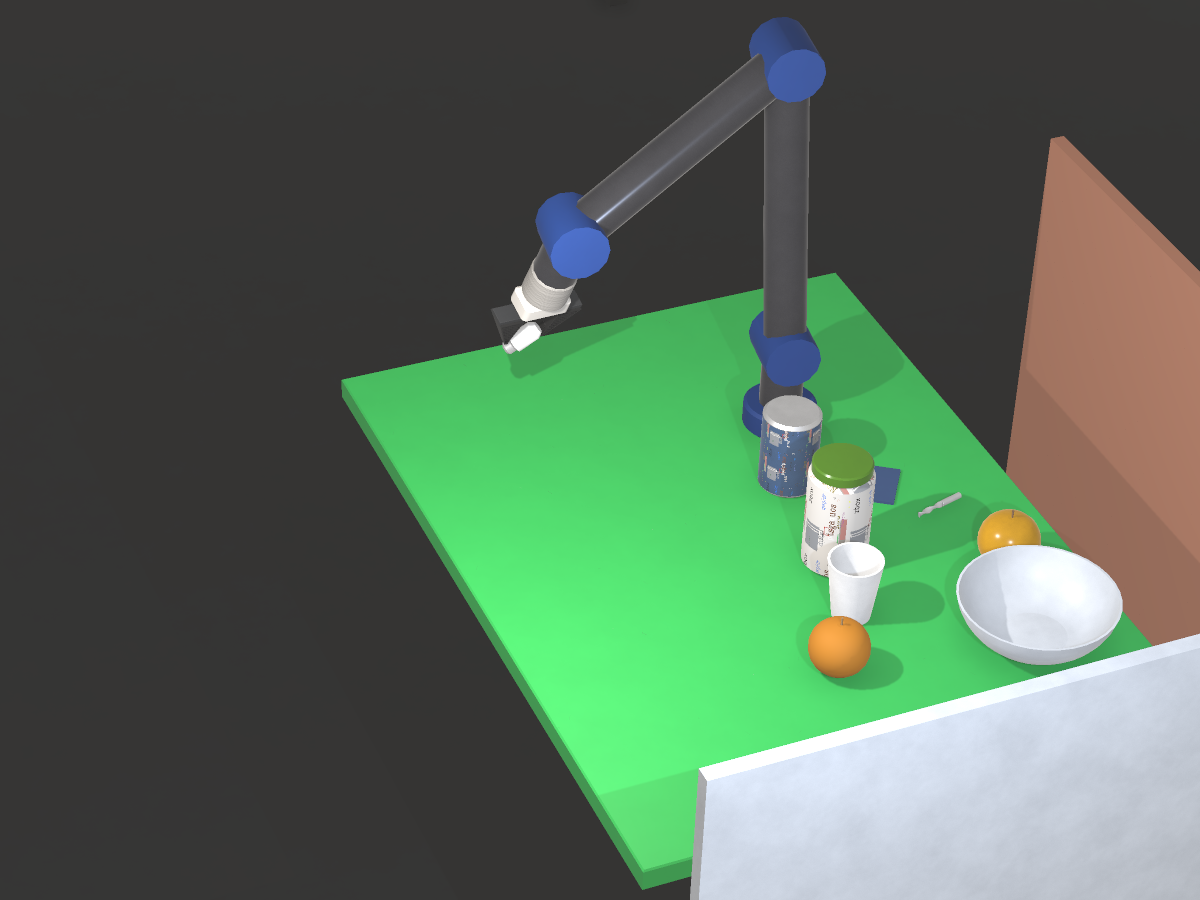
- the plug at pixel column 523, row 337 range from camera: 400cm
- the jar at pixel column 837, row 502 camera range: 387cm
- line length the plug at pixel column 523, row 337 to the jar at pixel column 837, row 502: 44cm
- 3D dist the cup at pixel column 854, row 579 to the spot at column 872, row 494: 13cm
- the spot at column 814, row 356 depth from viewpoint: 410cm
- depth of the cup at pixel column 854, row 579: 382cm
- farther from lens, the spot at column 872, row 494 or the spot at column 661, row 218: the spot at column 661, row 218
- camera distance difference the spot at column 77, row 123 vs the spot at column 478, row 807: 145cm
